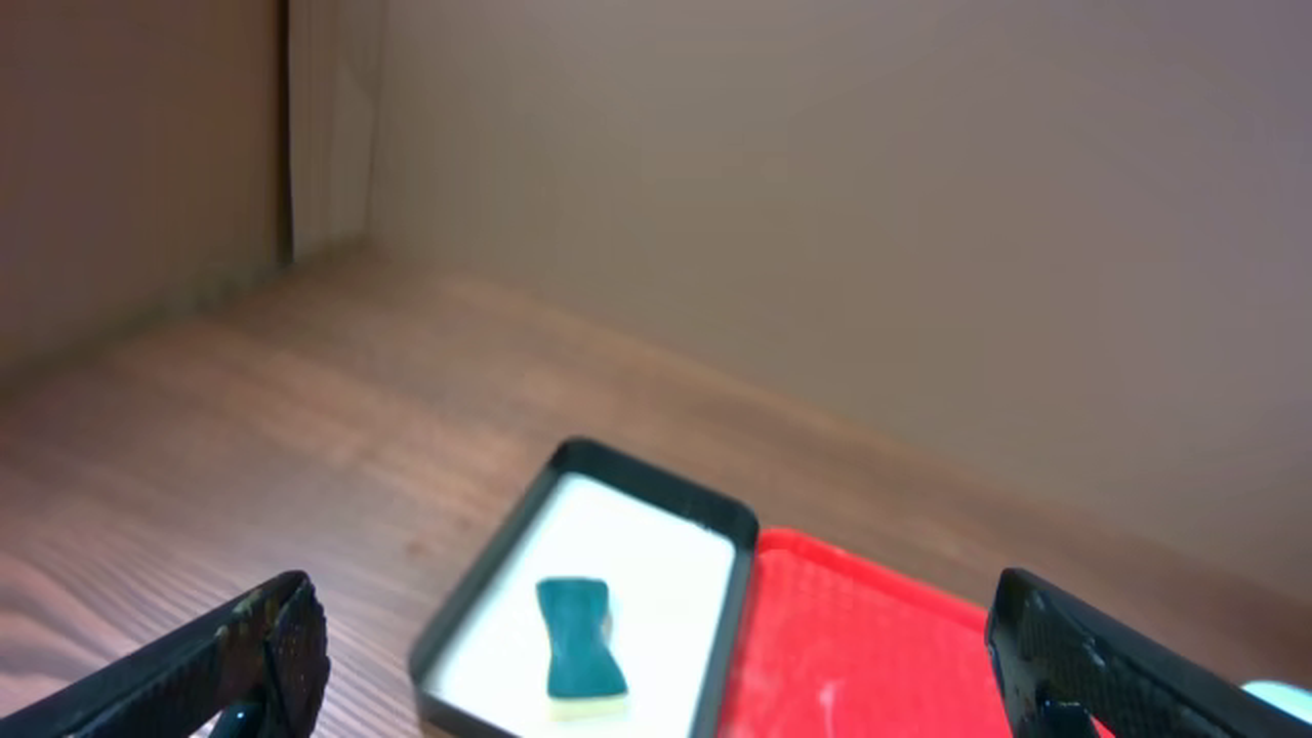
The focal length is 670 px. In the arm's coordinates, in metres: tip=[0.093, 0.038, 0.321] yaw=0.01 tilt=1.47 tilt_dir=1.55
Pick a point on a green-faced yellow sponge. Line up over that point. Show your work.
Green-faced yellow sponge: pixel (585, 677)
Spot straight below the gripper: below the image
Offset right in the image ≈ 0.044 m
Offset up in the image ≈ 0.188 m
Image right, in the arm's axes = (cos(yaw), sin(yaw)) = (cos(0.01), sin(0.01)) = (1.000, 0.010)
Image up, in the arm's axes = (-sin(yaw), cos(yaw)) = (-0.010, 1.000)
Move = offset right * image right + offset up * image up = 0.044 * (1.000, 0.010) + 0.188 * (-0.010, 1.000) = (0.042, 0.188) m
Goal = tip + move = (0.093, 0.038) + (0.042, 0.188) = (0.135, 0.226) m
Distance to move = sqrt(0.042^2 + 0.188^2) = 0.193 m
Lined up before moving (within 0.02 m)? 0.193 >= 0.02, so no
